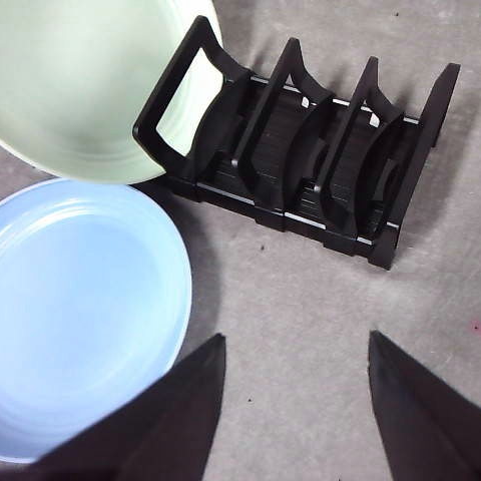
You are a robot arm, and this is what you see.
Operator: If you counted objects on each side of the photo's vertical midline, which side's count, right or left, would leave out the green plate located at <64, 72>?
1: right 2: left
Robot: 1
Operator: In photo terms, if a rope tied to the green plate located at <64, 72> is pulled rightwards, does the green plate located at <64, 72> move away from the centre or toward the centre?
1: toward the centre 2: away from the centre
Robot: 1
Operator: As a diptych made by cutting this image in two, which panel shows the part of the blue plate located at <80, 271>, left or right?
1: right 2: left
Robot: 2
